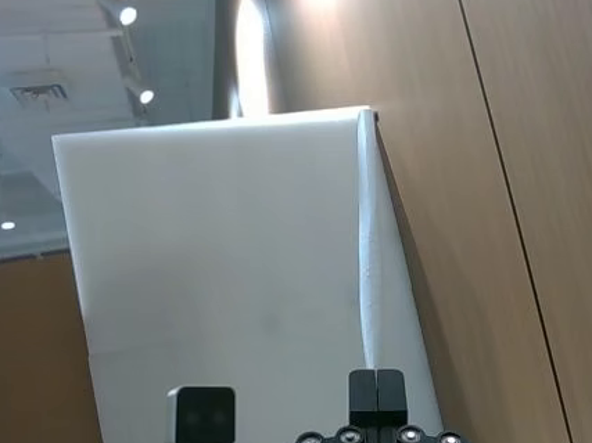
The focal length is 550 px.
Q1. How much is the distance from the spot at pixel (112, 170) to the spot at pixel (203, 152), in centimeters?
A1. 13.0

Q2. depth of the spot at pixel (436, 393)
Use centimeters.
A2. 86.7

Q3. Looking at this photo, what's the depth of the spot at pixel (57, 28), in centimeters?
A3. 351.3

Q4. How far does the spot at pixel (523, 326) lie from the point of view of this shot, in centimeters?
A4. 60.4

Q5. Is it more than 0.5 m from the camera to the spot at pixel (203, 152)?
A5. yes

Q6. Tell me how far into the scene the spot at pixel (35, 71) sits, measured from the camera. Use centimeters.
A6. 377.1

